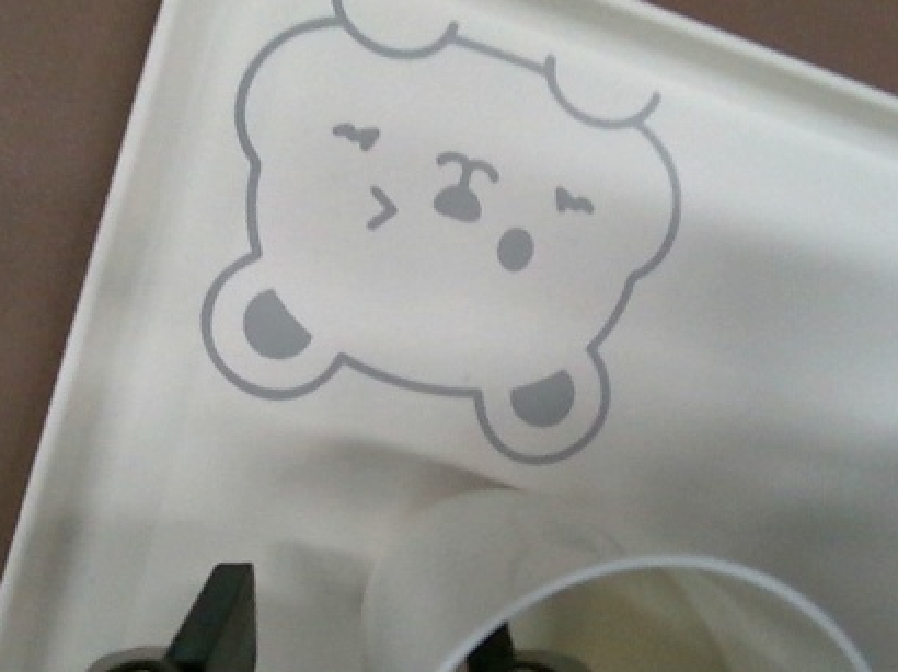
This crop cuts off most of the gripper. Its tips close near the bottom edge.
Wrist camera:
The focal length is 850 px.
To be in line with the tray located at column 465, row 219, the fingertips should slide 0.9 inches right.
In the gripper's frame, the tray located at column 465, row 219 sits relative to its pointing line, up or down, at 3.2 inches up.
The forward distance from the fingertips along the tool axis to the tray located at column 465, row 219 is 1.2 inches.
